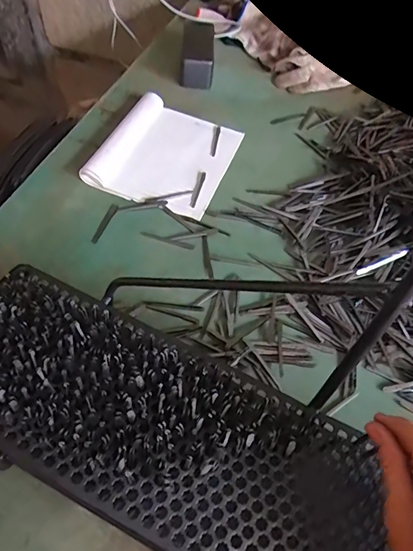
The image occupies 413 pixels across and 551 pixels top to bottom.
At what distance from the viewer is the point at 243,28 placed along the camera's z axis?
0.806 metres

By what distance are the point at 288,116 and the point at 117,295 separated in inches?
17.14

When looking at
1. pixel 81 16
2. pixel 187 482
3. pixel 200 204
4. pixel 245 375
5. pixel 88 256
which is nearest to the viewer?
pixel 187 482

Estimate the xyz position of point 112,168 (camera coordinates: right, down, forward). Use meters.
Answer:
(-0.125, -0.143, 0.573)

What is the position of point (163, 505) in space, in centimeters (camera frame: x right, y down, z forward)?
(-3.0, 16.0, 29.9)

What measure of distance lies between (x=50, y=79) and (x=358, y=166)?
1.124 m

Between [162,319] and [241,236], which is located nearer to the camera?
[162,319]

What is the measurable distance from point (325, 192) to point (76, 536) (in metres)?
0.486

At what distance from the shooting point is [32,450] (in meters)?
0.311

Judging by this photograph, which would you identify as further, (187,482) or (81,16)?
(81,16)

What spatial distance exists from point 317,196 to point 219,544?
43.8cm

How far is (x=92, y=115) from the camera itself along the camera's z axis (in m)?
0.650

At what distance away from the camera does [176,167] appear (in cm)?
60.0

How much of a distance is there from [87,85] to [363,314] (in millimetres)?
1132

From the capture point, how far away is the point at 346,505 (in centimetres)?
31.5

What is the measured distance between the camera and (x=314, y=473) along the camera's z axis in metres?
0.324

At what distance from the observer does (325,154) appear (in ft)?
2.112

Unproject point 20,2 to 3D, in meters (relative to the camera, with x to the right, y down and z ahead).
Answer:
(-0.512, -0.754, 1.182)

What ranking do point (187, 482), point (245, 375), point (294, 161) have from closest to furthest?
point (187, 482) < point (245, 375) < point (294, 161)

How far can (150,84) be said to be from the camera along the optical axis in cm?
70.7

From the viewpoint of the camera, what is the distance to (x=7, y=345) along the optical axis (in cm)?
34.5

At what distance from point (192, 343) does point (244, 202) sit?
0.733ft

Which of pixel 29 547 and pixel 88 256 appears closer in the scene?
pixel 29 547
